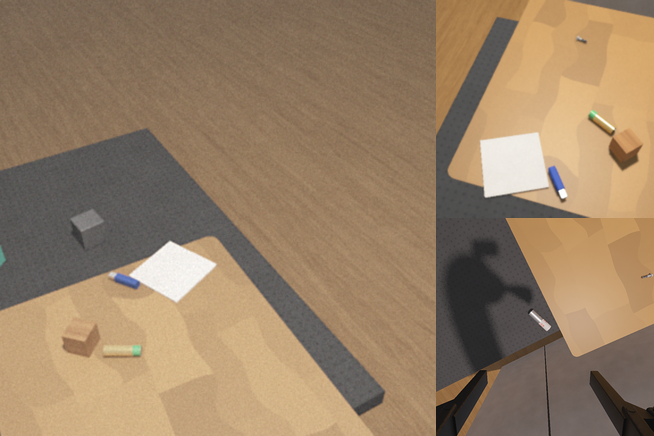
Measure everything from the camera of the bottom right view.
Say the depth of the spot at (522,417). In inches, please.
Answer: Approx. 23.9 inches
distance camera the spot at (540,238)
In inches, please.
Answer: Approx. 13.9 inches
How far away from the viewer does the spot at (647,250) sit in inches?
Answer: Approx. 14.4 inches
